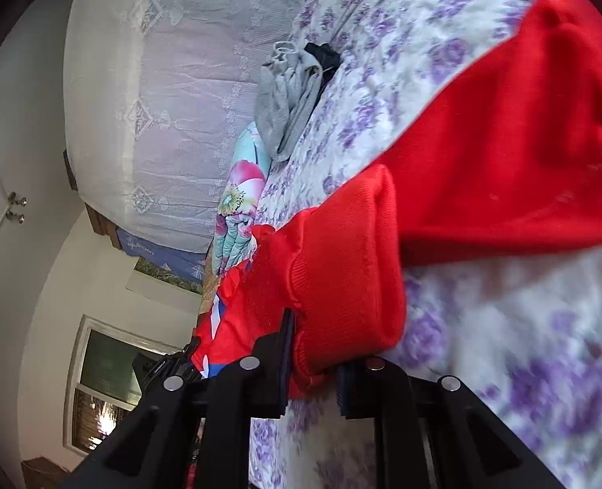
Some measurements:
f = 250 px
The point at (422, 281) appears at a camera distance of 3.9 inches.
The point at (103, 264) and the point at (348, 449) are 90.0 inches apart.
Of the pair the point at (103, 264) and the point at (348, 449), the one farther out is the point at (103, 264).
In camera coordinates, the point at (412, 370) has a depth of 3.3 inches.
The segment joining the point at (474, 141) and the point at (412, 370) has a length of 3.8 inches.
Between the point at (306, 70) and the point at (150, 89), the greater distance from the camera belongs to the point at (150, 89).
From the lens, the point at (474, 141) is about 2.9 inches away.
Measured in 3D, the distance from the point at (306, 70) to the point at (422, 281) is 18.0 inches.
